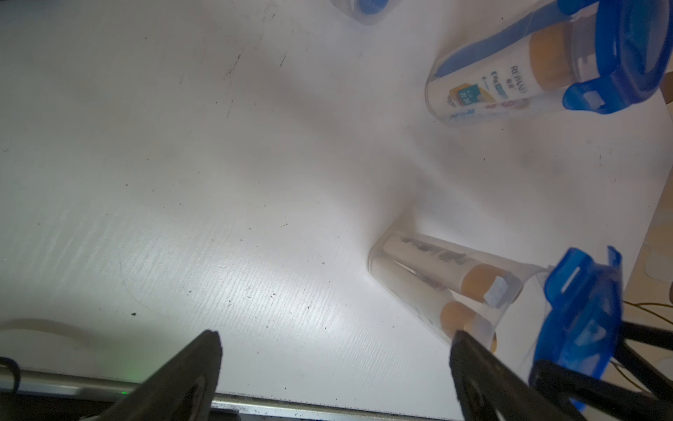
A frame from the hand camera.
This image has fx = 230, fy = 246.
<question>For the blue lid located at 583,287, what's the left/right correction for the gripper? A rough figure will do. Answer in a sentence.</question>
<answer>Measured left/right from the fingertips, the blue lid located at 583,287 sits 14 cm right.</answer>
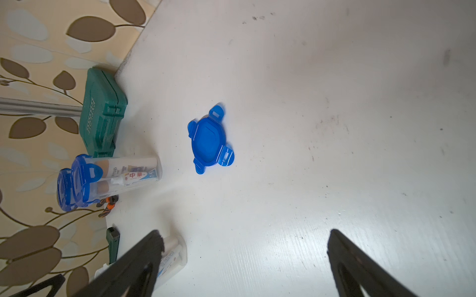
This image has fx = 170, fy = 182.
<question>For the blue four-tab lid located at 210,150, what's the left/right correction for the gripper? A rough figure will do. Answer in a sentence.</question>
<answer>Measured left/right from the fingertips, the blue four-tab lid located at 210,150 sits 6 cm left.</answer>
